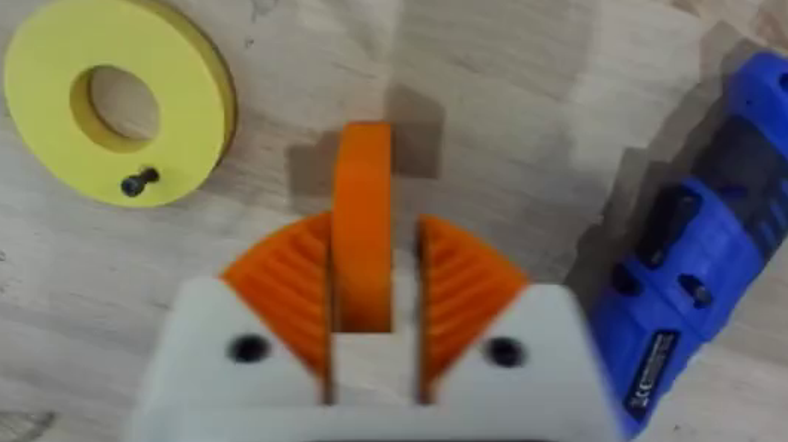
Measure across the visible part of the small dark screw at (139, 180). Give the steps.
Physical span ≈ 1.6 cm
Edge pixels: (123, 193), (155, 169)
Span in pixels = √((155 − 123)² + (193 − 169)²) = 40 px
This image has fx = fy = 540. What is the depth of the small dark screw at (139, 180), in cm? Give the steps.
Distance from the camera = focal length × physical span / span in pixels = 540 × 1.6 / 40 = 21.6 cm
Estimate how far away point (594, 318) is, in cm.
24.9
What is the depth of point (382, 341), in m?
0.291
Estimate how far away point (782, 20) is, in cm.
20.8
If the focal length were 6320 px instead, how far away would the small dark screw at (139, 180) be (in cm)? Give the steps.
Distance from the camera = focal length × physical span / span in pixels = 6320 × 1.6 / 40 = 252.8 cm
